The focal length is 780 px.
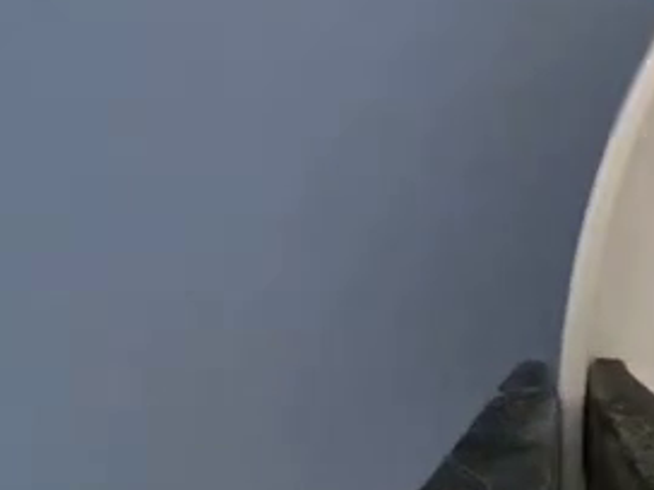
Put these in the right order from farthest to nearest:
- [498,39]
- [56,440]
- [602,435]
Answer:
1. [56,440]
2. [498,39]
3. [602,435]

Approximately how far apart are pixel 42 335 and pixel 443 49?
0.282ft

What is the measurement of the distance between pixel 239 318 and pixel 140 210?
25 millimetres

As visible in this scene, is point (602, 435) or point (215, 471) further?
point (215, 471)

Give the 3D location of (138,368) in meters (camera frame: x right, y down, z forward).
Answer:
(-0.032, 0.022, 0.146)

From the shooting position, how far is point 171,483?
0.481ft

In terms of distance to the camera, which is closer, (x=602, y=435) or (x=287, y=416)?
(x=602, y=435)

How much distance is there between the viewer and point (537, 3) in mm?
125

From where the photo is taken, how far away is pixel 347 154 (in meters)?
0.134

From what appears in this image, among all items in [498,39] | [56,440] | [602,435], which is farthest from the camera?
[56,440]

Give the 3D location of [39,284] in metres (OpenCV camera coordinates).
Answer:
(-0.048, 0.007, 0.149)

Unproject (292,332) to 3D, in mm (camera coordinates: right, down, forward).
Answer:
(-5, 15, 139)

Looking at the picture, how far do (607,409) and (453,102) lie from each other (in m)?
0.064

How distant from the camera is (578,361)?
0.097 metres

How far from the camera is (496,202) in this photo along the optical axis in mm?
129

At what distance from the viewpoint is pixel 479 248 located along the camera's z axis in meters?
0.130

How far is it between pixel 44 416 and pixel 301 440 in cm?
4.6

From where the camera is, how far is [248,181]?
0.454 ft

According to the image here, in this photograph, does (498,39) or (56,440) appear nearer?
(498,39)

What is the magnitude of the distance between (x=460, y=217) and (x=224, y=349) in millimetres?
47

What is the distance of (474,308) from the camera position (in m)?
0.131

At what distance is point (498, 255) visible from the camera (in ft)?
0.425

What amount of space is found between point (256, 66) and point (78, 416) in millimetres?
69
